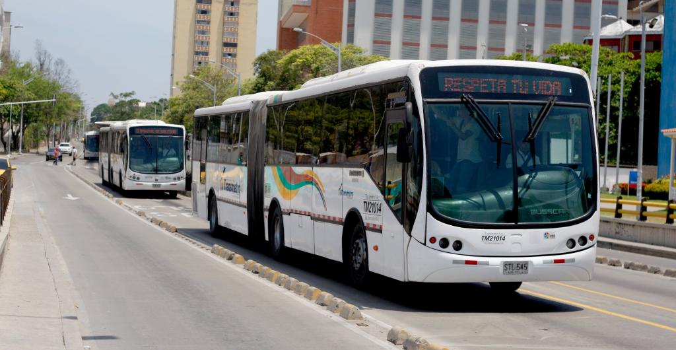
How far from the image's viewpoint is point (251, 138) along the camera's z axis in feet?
67.0

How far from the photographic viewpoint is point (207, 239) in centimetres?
2316

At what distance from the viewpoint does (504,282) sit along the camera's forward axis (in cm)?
1394

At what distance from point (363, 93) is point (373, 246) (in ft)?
7.82

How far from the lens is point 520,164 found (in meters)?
11.9

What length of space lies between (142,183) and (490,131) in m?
31.1

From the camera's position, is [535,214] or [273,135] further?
[273,135]

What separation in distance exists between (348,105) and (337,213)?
5.55ft

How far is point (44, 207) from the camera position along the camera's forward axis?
109 feet

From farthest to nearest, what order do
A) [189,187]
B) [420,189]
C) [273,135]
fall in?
[189,187] > [273,135] > [420,189]

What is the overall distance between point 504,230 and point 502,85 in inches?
74.9

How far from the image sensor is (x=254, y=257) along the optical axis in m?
19.1

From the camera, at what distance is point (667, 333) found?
10.6 metres

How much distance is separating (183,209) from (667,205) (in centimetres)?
1791

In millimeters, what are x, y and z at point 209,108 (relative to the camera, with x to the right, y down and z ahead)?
(-3397, -1755, 24953)

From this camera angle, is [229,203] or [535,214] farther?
[229,203]

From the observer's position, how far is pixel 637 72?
256 feet

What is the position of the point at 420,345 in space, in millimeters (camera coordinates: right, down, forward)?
(779, 1606, 8875)

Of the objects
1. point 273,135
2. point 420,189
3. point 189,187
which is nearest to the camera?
point 420,189

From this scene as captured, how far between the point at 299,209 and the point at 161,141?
25798 mm

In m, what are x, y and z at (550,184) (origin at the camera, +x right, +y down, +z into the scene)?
(2.70, 0.12, 11.95)

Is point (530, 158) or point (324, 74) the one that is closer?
point (530, 158)

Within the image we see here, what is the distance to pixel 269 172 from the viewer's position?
18906 millimetres
